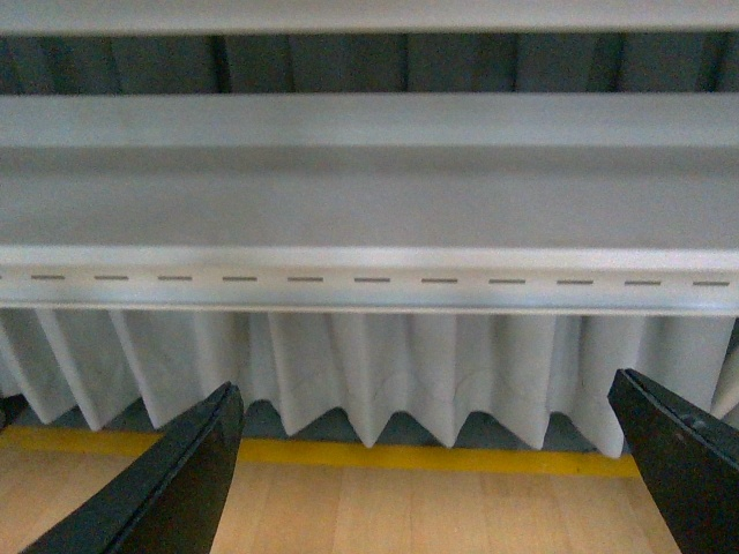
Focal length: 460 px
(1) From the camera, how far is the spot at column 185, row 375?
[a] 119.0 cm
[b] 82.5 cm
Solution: [b] 82.5 cm
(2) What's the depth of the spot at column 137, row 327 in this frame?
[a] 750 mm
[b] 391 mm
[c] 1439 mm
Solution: [a] 750 mm
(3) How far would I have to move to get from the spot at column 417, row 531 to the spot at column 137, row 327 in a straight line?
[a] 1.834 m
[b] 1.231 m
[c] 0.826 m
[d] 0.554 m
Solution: [d] 0.554 m
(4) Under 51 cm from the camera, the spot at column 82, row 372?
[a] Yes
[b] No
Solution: [b] No
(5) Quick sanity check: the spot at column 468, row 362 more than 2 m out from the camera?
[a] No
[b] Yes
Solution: [a] No
